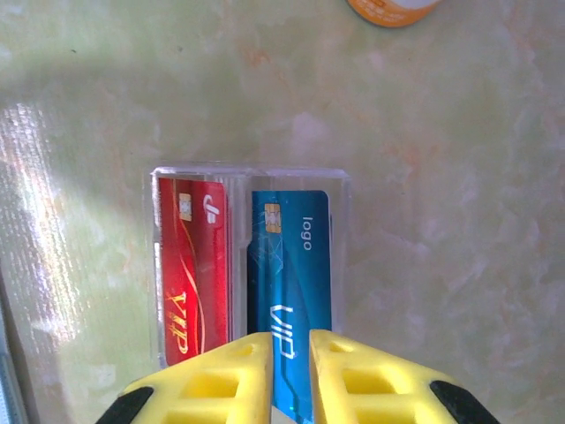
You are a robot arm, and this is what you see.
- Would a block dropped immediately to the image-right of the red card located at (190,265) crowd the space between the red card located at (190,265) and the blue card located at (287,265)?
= yes
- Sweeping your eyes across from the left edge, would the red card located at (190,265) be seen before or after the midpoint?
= before
